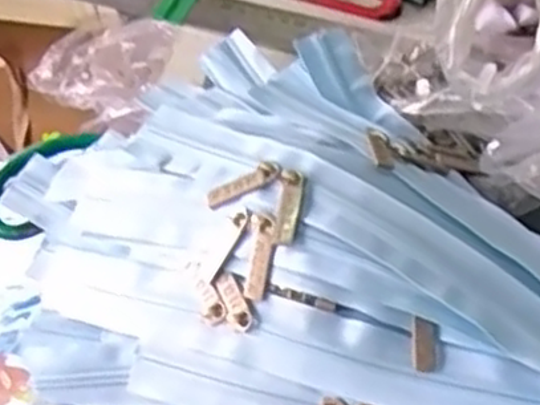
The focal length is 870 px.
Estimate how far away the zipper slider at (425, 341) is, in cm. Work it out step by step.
Edges: (425, 319), (425, 373)
Actual size ≈ 2.3 cm
Size in the image = 373 − 319 = 54 px
Distance from the camera = focal length × actual size / size in the image = 870 × 2.3 / 54 = 37.1 cm
